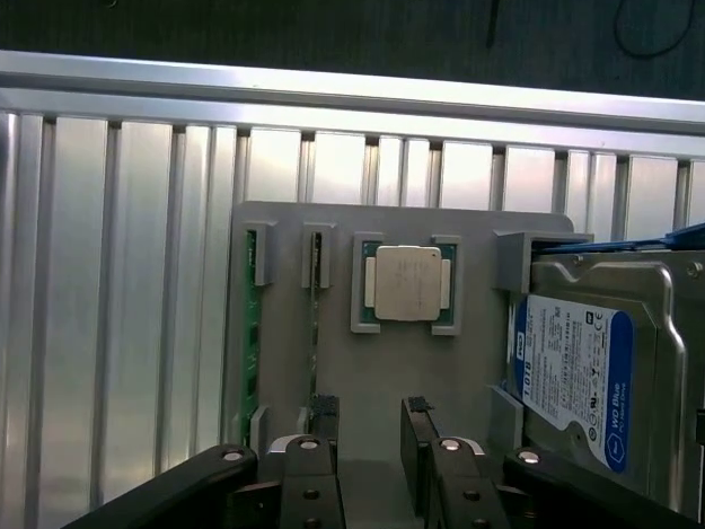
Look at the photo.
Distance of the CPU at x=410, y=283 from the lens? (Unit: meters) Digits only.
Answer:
0.256
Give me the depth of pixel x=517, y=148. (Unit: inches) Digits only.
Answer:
11.0
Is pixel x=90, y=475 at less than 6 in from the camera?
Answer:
nope
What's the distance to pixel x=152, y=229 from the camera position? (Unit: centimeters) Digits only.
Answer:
27.3
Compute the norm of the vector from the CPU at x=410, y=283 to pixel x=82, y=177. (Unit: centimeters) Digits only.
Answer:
21.0
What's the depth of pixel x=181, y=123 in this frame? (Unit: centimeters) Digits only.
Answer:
27.5
